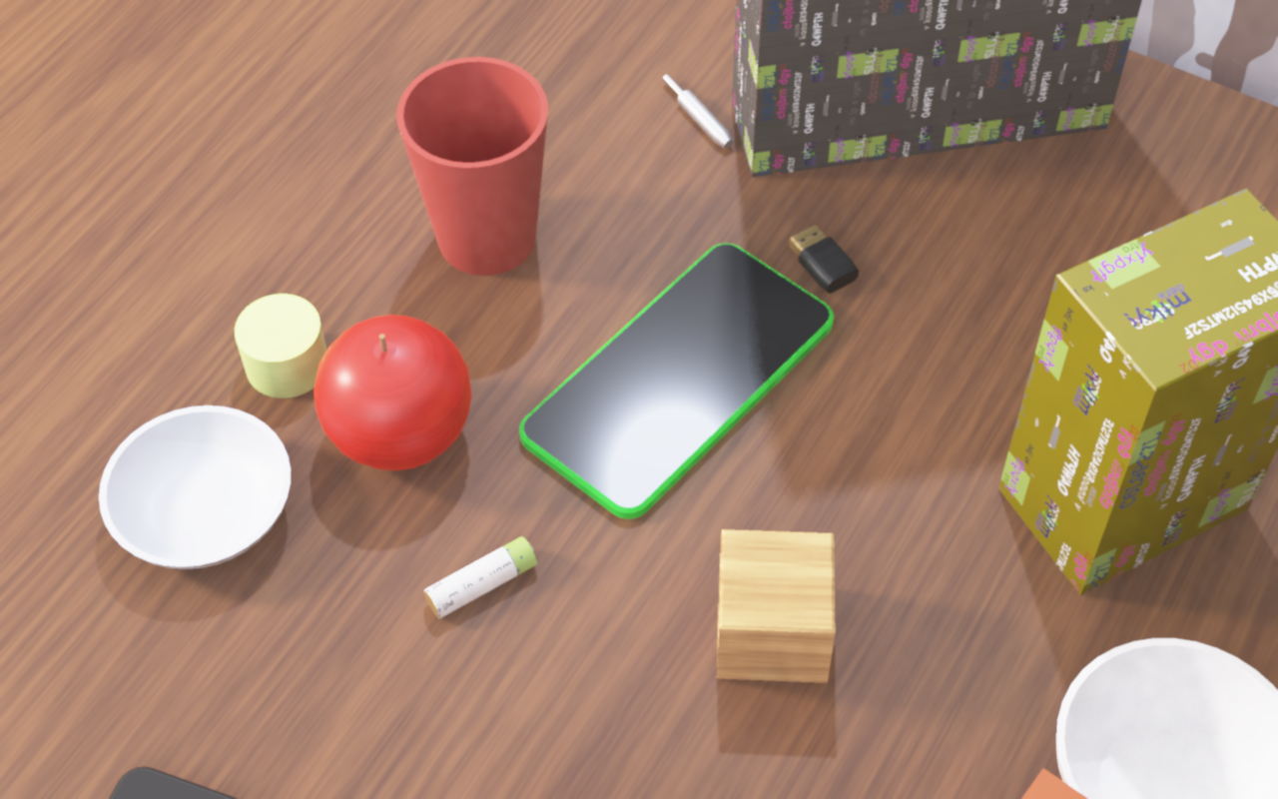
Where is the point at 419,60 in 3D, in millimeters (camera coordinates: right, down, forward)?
(-119, -184, 1034)

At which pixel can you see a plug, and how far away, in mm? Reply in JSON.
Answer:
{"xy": [701, 114], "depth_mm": 997}

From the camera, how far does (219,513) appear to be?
86.4 cm

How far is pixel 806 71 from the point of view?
3.034ft

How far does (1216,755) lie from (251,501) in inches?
17.18

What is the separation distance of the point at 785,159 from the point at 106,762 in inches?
17.44

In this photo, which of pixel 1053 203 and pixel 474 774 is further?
pixel 1053 203

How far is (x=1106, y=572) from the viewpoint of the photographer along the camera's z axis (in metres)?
0.83

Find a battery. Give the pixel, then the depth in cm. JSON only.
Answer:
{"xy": [480, 577], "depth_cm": 83.3}

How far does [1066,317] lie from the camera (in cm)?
75.0

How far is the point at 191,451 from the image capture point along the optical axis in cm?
88.0

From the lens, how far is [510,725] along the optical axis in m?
0.81

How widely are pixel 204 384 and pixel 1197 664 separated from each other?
472 millimetres

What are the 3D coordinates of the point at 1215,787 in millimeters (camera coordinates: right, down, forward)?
(238, 160, 783)

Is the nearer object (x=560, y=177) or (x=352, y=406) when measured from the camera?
(x=352, y=406)

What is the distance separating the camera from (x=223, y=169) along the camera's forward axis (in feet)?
3.25

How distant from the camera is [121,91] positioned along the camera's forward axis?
1.02 m

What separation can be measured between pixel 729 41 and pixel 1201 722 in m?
0.45

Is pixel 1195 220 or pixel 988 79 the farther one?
pixel 988 79
